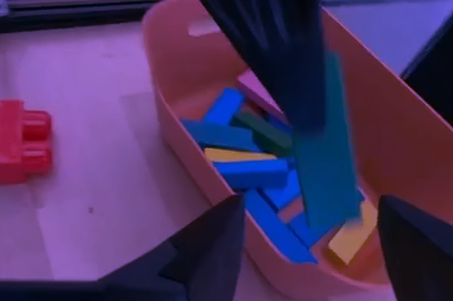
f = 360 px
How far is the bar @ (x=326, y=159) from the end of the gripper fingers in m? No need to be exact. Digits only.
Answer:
0.04
